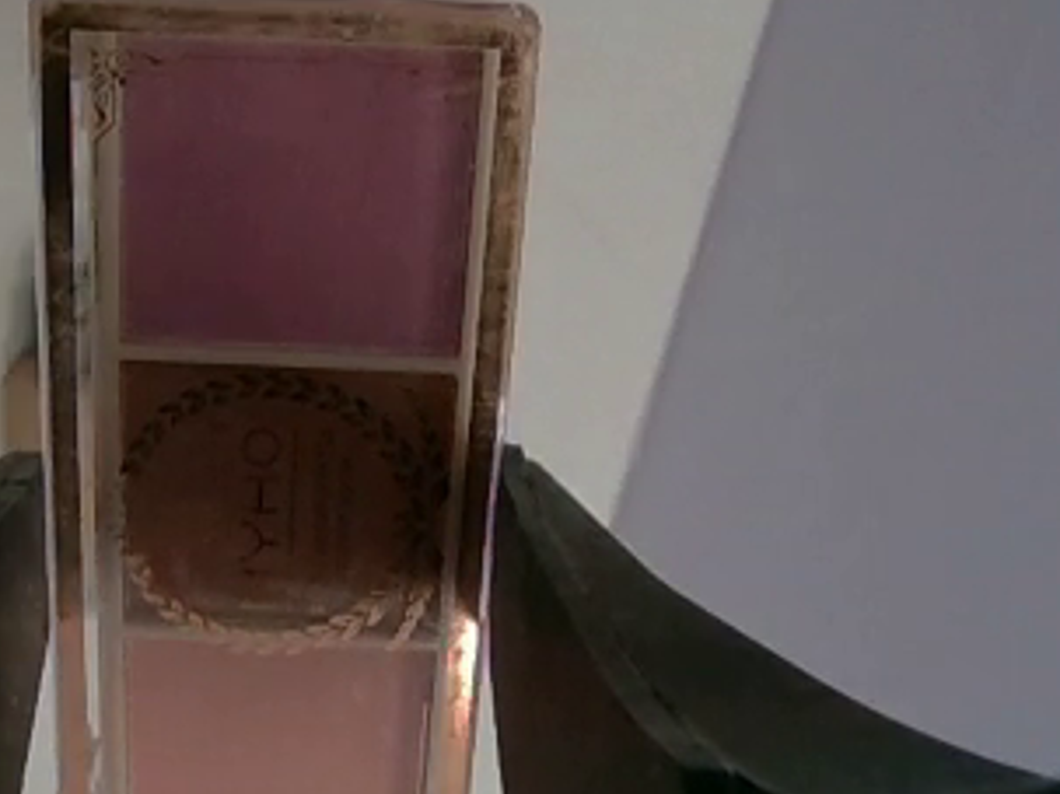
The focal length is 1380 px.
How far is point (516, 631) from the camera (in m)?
0.118
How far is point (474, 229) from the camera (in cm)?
12.7
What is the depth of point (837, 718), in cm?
7.9
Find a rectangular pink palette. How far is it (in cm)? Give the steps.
Pixel: (278, 173)
Edges: (48, 445), (495, 461)
Size in pixels = √((495 - 48)² + (461 - 445)²) = 447 px
Real size ≈ 4.3 cm
Distance from the camera = focal length × real size / size in pixels = 1380 × 4.3 / 447 = 13.3 cm
